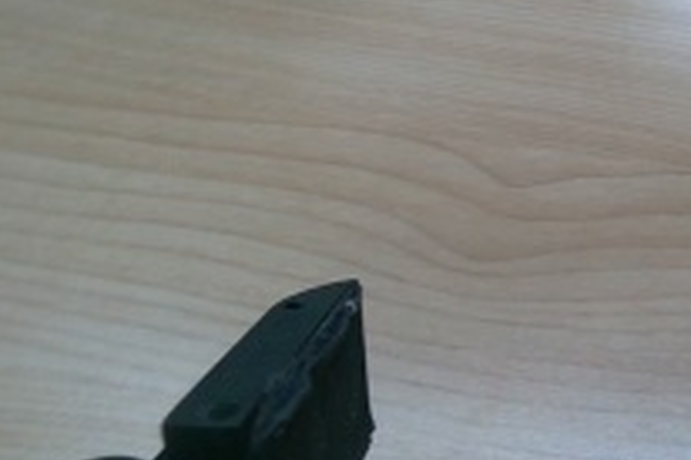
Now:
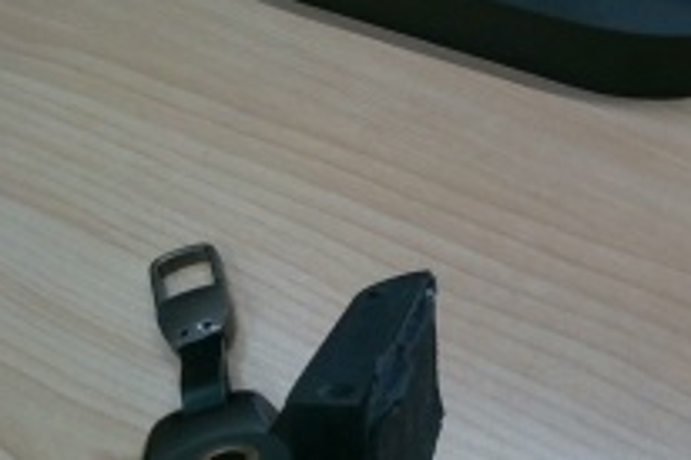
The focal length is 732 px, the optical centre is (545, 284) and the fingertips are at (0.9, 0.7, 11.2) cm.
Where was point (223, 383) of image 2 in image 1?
out of view
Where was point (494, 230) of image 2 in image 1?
[92, 131]
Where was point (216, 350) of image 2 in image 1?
out of view
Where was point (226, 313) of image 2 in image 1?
out of view
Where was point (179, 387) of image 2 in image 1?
out of view
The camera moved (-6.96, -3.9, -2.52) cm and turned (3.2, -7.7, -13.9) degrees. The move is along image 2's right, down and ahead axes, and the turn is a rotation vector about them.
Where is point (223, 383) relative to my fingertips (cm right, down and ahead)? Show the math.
In image 1: out of view, so can't triangulate
Depth by eye ≈ 19.6 cm
Right of the camera = (x - centre x) · depth / focal length = (223 - 545) · 19.6 / 732 = -8.6 cm
Down from the camera = (y - centre y) · depth / focal length = (383 - 284) · 19.6 / 732 = 2.7 cm
Offset = (right, down, depth) - fingertips = (-8.6, 2.7, 19.6) - (0.9, 0.7, 11.2) = (-9.5, 2.0, 8.4) cm
Between the fingers? no
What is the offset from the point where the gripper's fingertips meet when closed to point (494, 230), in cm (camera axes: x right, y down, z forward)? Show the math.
In image 1: (92, 131)
Lens distortion: small
Corrected for the turn = (92, 131) rotated by (-3.2, 7.7, 13.9) degrees = (262, 97)
Disparity in x = 262 - 494 = -232 px
Pixels from centre = 262 - 545 = -283 px
Depth = (focal length · move right - pixels from centre · move ahead) / disparity = (732 · (-6.96) - (-283) · (-2.52)) / (-232) = (-5094.72 - 713.16) / (-232) = -5807.88 / (-232) = 25.0 cm
Right of the camera = (x - centre x) · depth / focal length = (494 - 545) · 25.0 / 732 = -1.7 cm
Down from the camera = (y - centre y) · depth / focal length = (230 - 284) · 25.0 / 732 = -1.8 cm
Offset = (right, down, depth) - fingertips = (-1.7, -1.8, 25.0) - (0.9, 0.7, 11.2) = (-2.6, -2.5, 13.8) cm
Between the fingers? no
